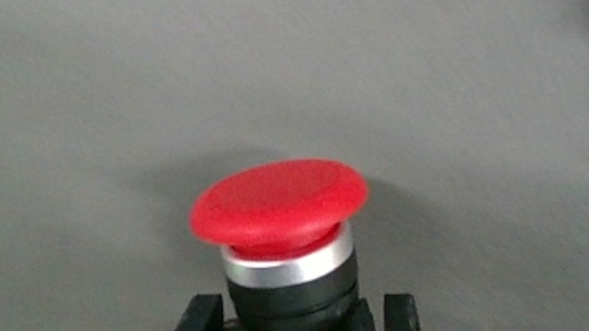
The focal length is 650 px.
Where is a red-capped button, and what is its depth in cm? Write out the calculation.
Location: (282, 208)
Edge pixels: (193, 209), (358, 209)
Apparent span = 358 − 193 = 165 px
Real span ≈ 3.7 cm
Depth = focal length × real span / apparent span = 650 × 3.7 / 165 = 14.6 cm
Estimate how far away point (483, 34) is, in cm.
17.4
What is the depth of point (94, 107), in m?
0.18
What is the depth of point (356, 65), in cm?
17.5
